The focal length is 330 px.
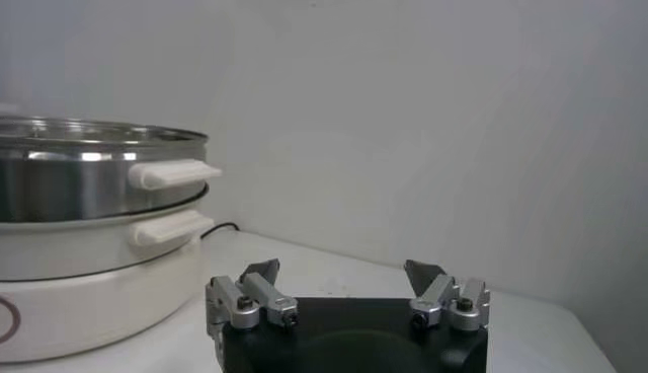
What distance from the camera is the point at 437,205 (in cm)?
58.5

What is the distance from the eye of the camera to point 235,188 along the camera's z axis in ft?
2.38

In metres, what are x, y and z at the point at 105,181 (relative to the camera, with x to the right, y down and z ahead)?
(-0.204, -0.005, 0.303)

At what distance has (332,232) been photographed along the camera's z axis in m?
0.66

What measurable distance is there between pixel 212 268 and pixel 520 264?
51.9 cm

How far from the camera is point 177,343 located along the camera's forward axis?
373 mm

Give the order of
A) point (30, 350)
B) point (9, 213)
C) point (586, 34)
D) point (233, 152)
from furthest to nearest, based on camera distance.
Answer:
point (233, 152), point (586, 34), point (30, 350), point (9, 213)

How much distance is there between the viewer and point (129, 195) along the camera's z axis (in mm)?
320

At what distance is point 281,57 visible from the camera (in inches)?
25.35

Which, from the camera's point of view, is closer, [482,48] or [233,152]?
[482,48]

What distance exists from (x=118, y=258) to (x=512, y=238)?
565mm

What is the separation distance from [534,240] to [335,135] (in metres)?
0.39

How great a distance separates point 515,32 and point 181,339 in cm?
62.5

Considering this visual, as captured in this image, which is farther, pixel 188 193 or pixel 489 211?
pixel 489 211

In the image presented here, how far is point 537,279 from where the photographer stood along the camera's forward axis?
54.9 centimetres

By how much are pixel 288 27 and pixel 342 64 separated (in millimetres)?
133

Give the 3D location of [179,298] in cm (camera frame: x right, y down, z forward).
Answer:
(-18.6, 13.8, 41.3)

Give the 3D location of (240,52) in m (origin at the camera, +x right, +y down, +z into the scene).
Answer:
(-0.178, -0.275, 0.672)

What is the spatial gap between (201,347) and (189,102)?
54.0 cm

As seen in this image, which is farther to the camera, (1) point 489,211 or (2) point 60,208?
(1) point 489,211

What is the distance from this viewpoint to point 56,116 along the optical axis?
2.890 feet

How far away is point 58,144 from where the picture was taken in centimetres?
28.0

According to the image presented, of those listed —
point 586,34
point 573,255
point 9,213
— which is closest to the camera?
point 9,213
